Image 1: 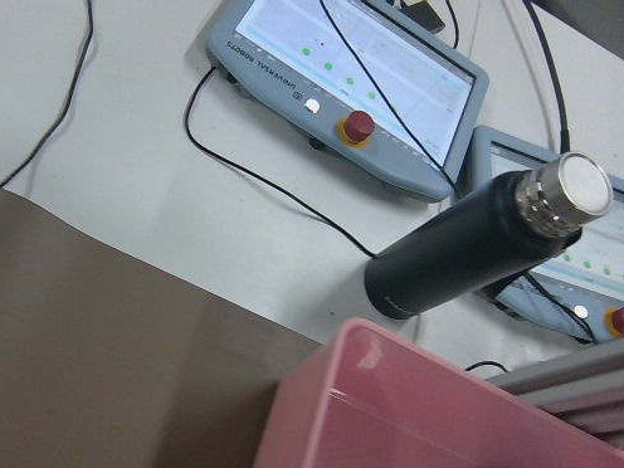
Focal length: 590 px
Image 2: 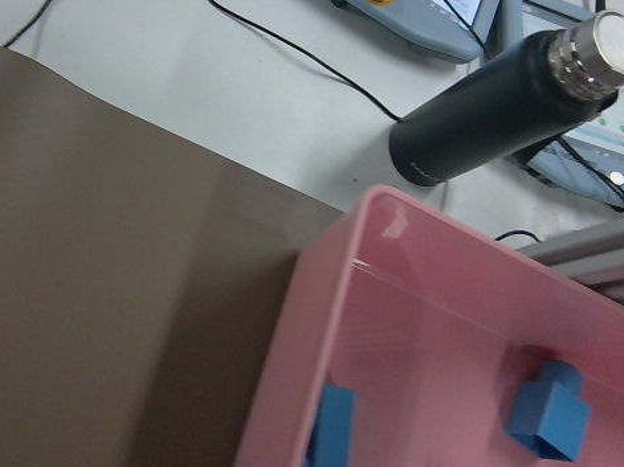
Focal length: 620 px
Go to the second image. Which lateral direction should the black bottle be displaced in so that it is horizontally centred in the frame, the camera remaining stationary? Left
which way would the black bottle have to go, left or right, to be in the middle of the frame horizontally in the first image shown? Left
